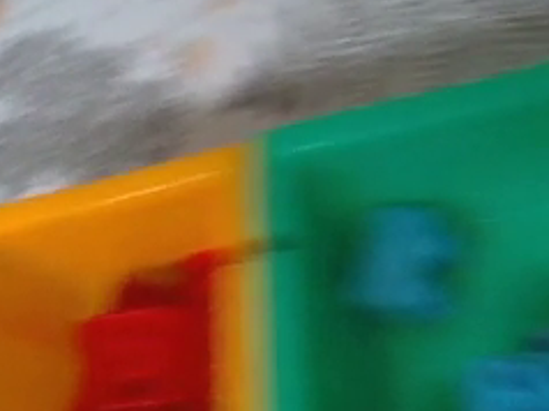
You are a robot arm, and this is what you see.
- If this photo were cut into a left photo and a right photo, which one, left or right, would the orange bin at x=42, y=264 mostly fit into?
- left
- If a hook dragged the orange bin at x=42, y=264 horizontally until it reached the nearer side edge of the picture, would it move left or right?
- left
